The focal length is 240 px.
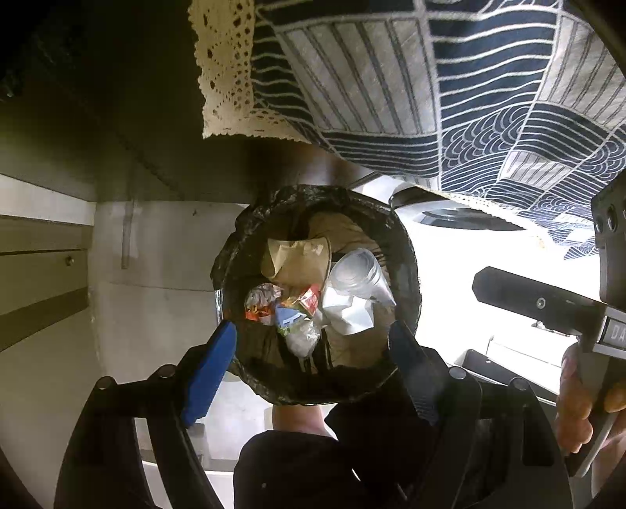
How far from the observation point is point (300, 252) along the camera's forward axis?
292mm

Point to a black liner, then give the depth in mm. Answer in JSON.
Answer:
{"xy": [407, 251], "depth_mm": 274}

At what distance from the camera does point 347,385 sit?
0.921ft

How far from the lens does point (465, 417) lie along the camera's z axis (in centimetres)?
5.1

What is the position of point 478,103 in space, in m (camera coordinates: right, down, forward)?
(0.079, -0.076, 0.077)

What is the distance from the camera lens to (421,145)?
11.8 cm

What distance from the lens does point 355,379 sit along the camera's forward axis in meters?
0.290

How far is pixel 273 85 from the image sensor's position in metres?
0.111

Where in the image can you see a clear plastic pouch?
(358, 274)

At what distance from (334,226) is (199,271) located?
539mm

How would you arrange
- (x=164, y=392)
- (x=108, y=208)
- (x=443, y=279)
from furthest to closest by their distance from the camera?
1. (x=443, y=279)
2. (x=108, y=208)
3. (x=164, y=392)

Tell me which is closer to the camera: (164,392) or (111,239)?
(164,392)

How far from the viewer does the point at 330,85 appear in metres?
0.087

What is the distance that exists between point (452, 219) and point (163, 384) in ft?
2.168

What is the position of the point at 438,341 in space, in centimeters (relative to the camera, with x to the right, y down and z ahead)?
(61.4, 39.4, 103.6)

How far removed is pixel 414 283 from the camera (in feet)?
0.931

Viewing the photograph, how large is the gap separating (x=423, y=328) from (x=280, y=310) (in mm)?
924

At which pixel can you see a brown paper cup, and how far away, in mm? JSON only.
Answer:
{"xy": [297, 259], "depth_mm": 293}

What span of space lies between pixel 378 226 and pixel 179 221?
0.625m
